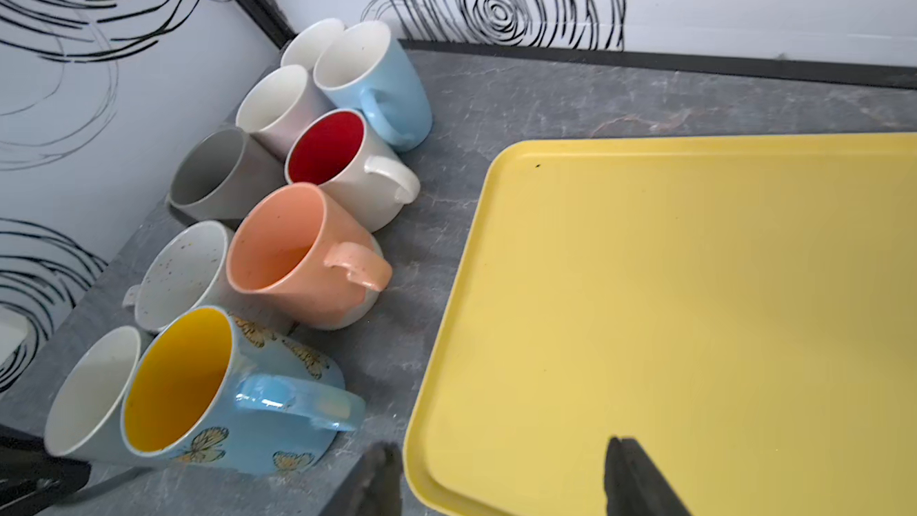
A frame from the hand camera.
Q: What lateral correction lines the TCP up with the tray at 787,323? Give it in millimetres. Leave out the unit. Count right as positive.
A: 173
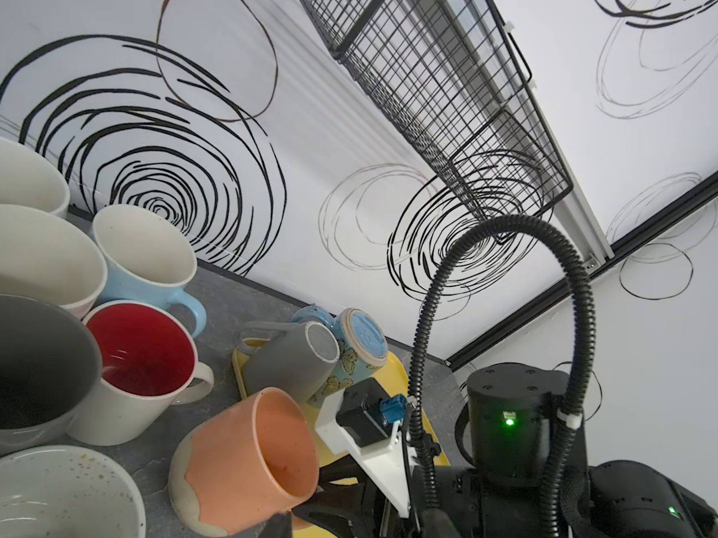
Q: What lateral correction lines the TCP up with the orange mug at 245,466? Give it in millimetres. Leave out the unit. Count right as positive.
A: -76
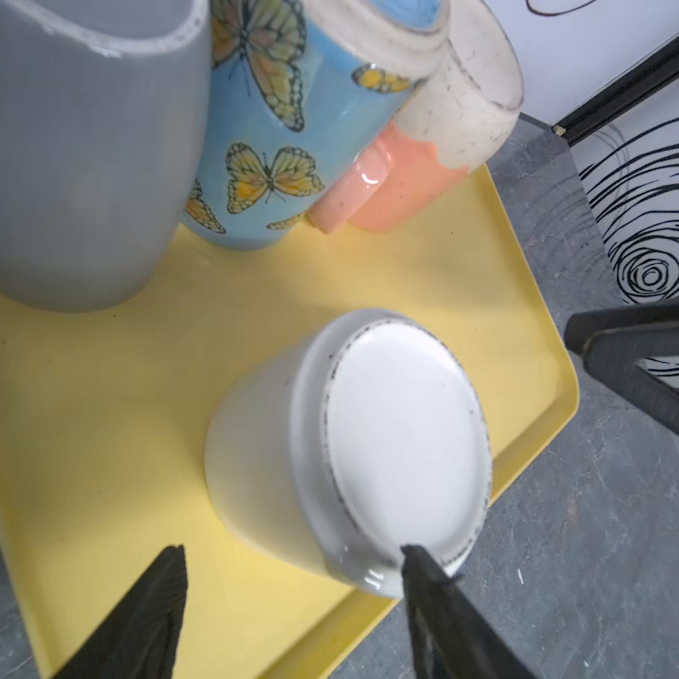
Q: What lateral correction lines the TCP up with the butterfly mug at 260,117? Give it in millimetres. Leave out the unit. Count right as positive.
A: -9
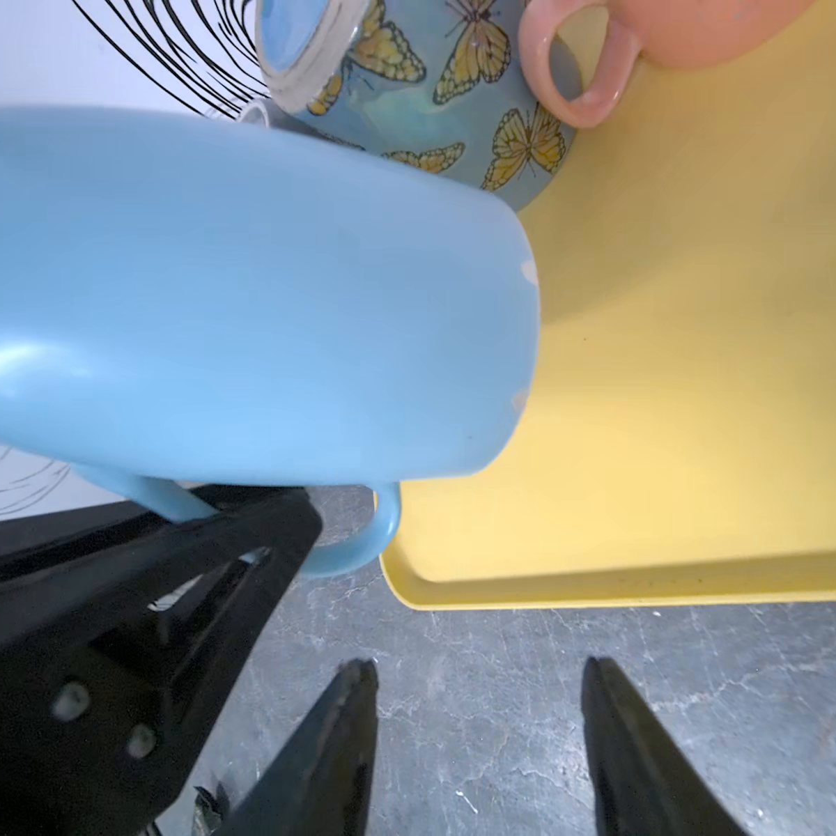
Q: What lateral correction lines the TCP up with the light blue mug at 230,288? Give it in millimetres. Leave out the unit. Use signs: + is right.
A: -46
